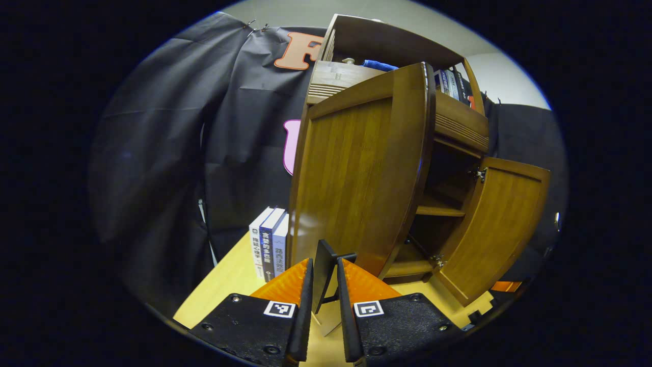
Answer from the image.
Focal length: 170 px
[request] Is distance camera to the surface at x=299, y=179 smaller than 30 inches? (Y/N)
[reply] Y
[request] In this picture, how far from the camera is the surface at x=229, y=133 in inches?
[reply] about 20.2 inches
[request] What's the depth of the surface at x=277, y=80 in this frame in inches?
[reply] about 21.7 inches
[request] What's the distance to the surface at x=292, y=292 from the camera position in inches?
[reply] about 3.0 inches
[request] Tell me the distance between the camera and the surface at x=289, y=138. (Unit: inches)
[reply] about 24.2 inches
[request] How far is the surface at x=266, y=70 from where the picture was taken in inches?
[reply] about 20.5 inches
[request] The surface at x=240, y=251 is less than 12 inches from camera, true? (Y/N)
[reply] N
